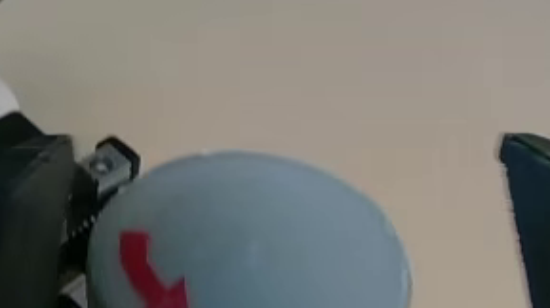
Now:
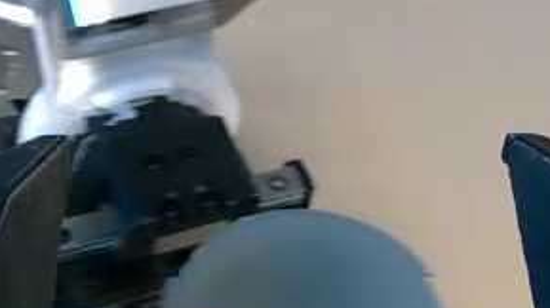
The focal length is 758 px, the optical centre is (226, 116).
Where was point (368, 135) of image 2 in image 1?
[155, 132]
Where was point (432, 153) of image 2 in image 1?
[224, 138]
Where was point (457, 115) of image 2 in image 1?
[240, 96]
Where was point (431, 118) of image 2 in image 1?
[215, 104]
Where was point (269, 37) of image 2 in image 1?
[28, 44]
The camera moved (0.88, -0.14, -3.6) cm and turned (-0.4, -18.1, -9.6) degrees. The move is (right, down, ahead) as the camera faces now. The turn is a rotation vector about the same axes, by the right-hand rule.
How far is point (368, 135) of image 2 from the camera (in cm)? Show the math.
Match in image 1: (155, 132)
Lens distortion: small
Without the rotation = (155, 132) rotated by (0.4, 18.1, 9.6) degrees = (395, 135)
Shift in x = 395 - 368 = 27 px
Pixels from centre = 395 - 226 = 169 px
Depth = (focal length * move right - pixels from centre * move ahead) / shift = (758 * 0.88 - 169 * (-3.6)) / 27 = (667.04 - (-608.4)) / 27 = 1275.44 / 27 = 47.2 cm
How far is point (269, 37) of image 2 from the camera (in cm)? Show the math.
Match in image 1: (28, 44)
Lens distortion: small
Without the rotation = (28, 44) rotated by (0.4, 18.1, 9.6) degrees = (285, 29)
Shift in x = 285 - 269 = 16 px
Pixels from centre = 285 - 226 = 59 px
Depth = (focal length * move right - pixels from centre * move ahead) / shift = (758 * 0.88 - 59 * (-3.6)) / 16 = (667.04 - (-212.4)) / 16 = 879.44 / 16 = 55.0 cm
